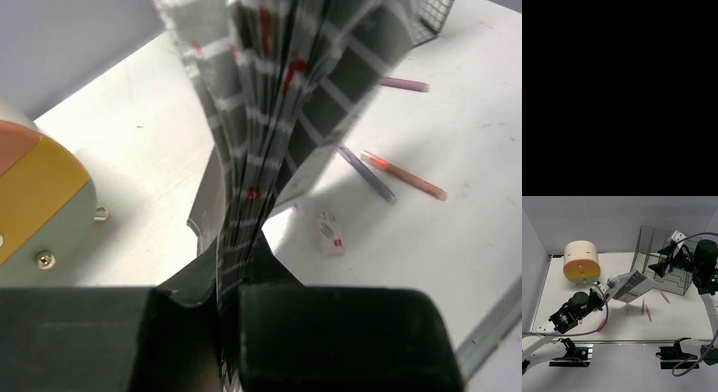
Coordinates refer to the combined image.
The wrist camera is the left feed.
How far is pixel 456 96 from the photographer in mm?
475

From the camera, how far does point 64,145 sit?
546 mm

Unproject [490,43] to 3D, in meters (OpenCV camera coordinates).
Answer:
(0.377, -0.248, 0.507)

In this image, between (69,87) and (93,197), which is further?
(69,87)

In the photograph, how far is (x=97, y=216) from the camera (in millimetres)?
454

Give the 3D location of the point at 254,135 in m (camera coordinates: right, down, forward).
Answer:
(0.000, -0.013, 0.067)

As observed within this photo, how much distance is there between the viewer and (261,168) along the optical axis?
7.2cm

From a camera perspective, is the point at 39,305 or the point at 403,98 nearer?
the point at 39,305

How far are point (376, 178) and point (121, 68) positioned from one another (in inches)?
19.98

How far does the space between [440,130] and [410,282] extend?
0.228 m

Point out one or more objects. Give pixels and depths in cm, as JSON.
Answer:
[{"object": "booklet", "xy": [269, 107], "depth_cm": 6.6}]

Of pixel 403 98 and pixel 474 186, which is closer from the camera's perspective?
pixel 474 186

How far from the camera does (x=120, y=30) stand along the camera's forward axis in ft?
1.949

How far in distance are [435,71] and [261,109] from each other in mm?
549

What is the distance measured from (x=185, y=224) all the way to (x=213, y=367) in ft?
1.266

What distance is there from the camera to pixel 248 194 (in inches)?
2.96

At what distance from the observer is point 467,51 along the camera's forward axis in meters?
0.508

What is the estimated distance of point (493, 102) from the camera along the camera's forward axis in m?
0.461
